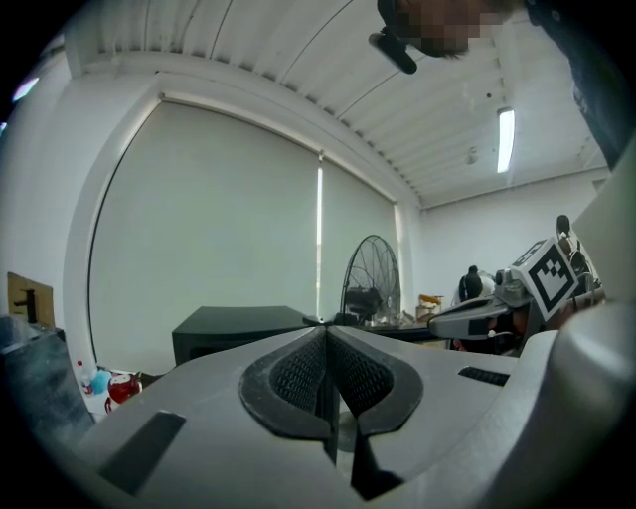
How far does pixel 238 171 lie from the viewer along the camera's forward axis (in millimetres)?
1011

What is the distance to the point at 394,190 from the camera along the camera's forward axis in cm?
225.4

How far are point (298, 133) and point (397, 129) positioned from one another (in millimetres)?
1218

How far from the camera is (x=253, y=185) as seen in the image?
108.2 centimetres

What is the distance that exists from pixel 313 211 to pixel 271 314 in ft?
3.640

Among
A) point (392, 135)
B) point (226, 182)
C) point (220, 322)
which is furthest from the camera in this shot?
point (392, 135)

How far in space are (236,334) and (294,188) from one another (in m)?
1.289

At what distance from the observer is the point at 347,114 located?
132.1 centimetres

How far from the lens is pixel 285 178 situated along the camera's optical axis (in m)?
1.264

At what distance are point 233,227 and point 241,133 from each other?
0.877 m

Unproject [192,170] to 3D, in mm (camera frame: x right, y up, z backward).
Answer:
(-936, 596, -795)

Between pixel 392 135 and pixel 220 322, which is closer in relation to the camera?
pixel 220 322

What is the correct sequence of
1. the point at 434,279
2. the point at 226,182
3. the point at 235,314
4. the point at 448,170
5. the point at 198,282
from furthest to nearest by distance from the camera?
the point at 434,279
the point at 448,170
the point at 226,182
the point at 198,282
the point at 235,314

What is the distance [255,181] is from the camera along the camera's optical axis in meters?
1.094

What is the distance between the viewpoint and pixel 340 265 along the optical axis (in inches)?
60.86

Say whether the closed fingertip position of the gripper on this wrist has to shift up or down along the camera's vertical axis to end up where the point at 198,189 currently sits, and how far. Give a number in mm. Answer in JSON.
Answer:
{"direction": "up", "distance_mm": 500}

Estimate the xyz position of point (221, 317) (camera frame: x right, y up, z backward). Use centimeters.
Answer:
(-31.3, -19.8, -39.1)

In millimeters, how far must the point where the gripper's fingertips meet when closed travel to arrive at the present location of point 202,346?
338

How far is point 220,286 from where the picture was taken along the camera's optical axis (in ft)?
2.879

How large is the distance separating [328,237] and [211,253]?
3.362ft

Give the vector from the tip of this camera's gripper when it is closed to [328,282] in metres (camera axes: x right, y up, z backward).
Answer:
(0.045, -0.230, -1.317)

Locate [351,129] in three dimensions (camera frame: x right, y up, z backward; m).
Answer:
(0.346, 1.516, -1.522)

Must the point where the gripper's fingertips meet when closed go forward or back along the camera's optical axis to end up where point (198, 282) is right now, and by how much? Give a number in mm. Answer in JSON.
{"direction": "forward", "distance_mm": 685}

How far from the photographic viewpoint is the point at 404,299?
2.246 m

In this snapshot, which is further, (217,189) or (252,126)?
(252,126)

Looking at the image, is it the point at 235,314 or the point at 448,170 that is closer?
the point at 235,314

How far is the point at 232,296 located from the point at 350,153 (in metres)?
1.938
